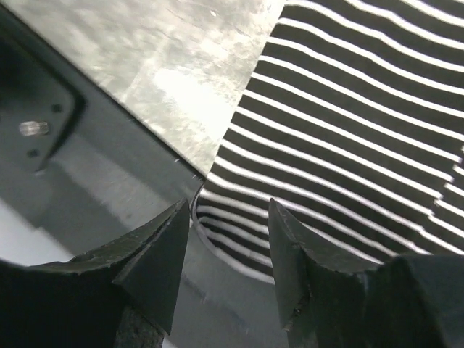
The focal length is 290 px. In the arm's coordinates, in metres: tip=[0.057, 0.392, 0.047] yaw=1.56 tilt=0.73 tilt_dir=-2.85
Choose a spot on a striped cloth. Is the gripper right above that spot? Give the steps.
Striped cloth: at (345, 132)
Going straight down, the gripper lands at: (244, 191)
Error right in the picture ≈ 0.059 m
Error up in the picture ≈ 0.039 m
Picture right, in the arm's axes = (cos(yaw), sin(yaw)) = (cos(1.56), sin(1.56)) = (0.011, 1.000)
Picture up, in the arm's axes = (-sin(yaw), cos(yaw)) = (-1.000, 0.011)
Move = error right * picture right + error up * picture up = 0.059 * (0.011, 1.000) + 0.039 * (-1.000, 0.011) = (-0.038, 0.059) m
New position = tip + move = (0.057, 0.392) + (-0.038, 0.059) = (0.019, 0.451) m
Length of the move = sqrt((-0.038)^2 + 0.059^2) = 0.070 m
Lined up (within 0.02 m)? 0.070 >= 0.02, so no
